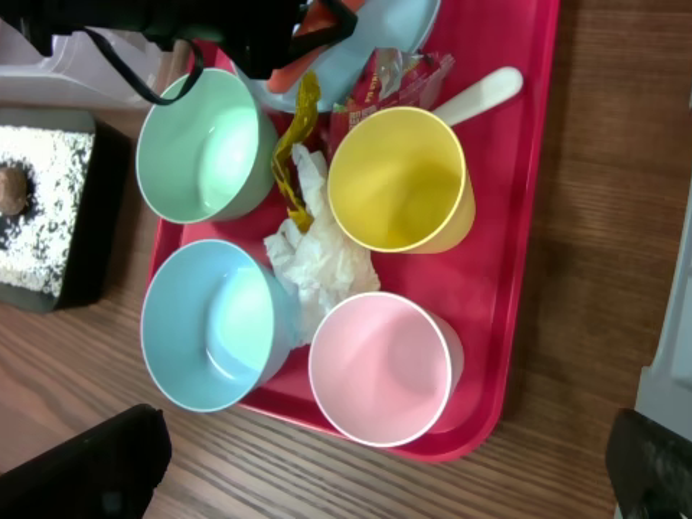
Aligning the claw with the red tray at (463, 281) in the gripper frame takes 2 inches to the right and 3 inches down.
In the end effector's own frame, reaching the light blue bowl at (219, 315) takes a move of 5 inches to the left, 5 inches down and 10 inches forward.
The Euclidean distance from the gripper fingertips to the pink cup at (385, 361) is 8 inches.
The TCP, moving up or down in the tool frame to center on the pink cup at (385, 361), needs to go 5 inches down.
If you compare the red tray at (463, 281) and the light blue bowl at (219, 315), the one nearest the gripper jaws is the red tray.
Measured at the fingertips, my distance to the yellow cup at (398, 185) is 9 inches.
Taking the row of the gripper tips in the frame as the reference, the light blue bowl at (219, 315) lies above it.
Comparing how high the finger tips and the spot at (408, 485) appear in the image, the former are higher.
